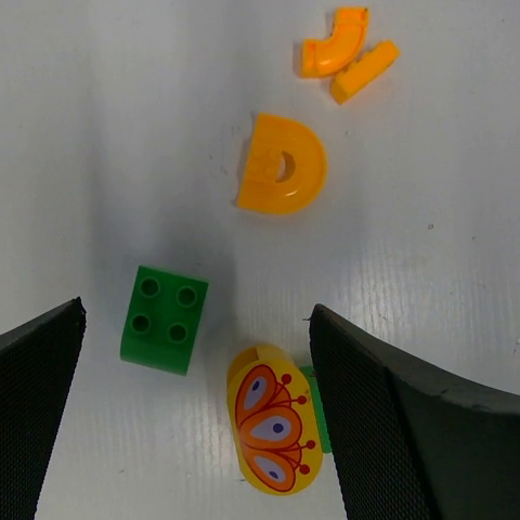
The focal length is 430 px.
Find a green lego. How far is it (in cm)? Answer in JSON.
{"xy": [167, 300], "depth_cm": 18.5}
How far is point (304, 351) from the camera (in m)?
0.22
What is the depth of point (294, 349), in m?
0.22
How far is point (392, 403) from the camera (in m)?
0.08
